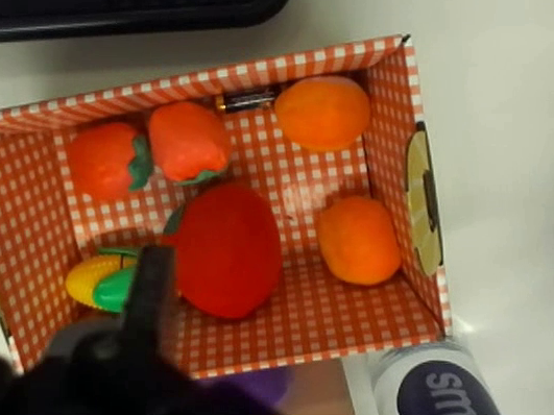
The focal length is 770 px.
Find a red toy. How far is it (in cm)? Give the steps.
Position in the image: (225, 238)
Endpoints: (212, 188), (240, 318)
Size in pixels = sqrt((240 - 212)**2 + (318 - 188)**2) = 133 px
Physical size ~ 8.4 cm
Depth = focal length * physical size / size in pixels = 770 * 8.4 / 133 = 48.6 cm
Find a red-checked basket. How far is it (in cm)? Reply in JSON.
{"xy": [41, 225], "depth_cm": 49.9}
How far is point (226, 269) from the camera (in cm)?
46.7
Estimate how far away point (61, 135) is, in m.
0.521
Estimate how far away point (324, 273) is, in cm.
52.0
